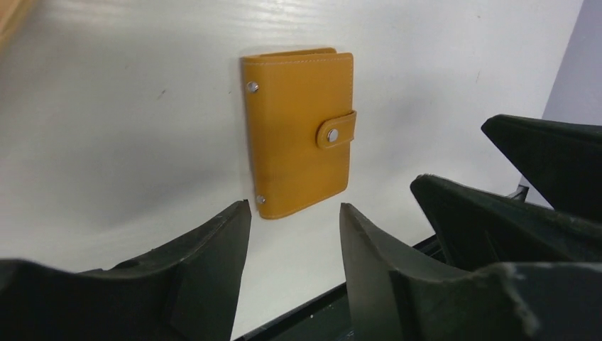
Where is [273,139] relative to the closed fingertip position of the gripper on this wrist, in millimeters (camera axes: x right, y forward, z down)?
(-14, 39, -38)

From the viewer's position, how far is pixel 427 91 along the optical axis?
11.83 inches

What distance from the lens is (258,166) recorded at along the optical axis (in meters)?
0.19

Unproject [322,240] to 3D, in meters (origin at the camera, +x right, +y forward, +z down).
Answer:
(0.016, 0.275, 0.059)

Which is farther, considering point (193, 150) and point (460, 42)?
point (460, 42)

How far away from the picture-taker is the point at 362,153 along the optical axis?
26.8cm

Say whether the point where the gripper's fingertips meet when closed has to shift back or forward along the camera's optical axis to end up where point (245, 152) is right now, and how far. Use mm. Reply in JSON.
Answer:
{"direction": "forward", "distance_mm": 46}

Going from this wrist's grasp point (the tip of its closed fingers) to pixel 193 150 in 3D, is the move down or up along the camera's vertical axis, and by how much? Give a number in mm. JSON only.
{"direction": "up", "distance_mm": 30}

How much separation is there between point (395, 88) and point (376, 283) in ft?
0.76

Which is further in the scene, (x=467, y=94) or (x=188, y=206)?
(x=467, y=94)

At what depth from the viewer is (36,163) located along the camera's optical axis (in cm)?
13.2

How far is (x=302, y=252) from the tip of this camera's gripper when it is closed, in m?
0.12

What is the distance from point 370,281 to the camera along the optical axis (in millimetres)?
77

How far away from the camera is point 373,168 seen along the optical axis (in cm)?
28.6

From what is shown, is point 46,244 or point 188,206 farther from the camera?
point 188,206

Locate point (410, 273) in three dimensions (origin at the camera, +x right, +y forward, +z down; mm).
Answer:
(22, 65, 21)

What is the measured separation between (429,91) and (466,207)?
0.20 m

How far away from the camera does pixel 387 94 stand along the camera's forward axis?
10.38 inches

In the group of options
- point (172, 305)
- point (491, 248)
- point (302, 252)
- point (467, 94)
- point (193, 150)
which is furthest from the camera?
point (467, 94)

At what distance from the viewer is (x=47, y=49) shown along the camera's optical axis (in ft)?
0.40

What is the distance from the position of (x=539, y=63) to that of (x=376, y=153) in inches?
14.92

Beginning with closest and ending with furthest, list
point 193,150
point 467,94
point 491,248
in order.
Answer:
point 491,248
point 193,150
point 467,94

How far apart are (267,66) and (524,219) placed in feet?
0.46

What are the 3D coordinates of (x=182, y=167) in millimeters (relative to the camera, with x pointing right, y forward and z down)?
(-69, 173, -4)

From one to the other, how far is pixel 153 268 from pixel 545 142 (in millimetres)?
203

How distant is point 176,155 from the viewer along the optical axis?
169 mm

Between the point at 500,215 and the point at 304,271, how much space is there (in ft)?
0.61
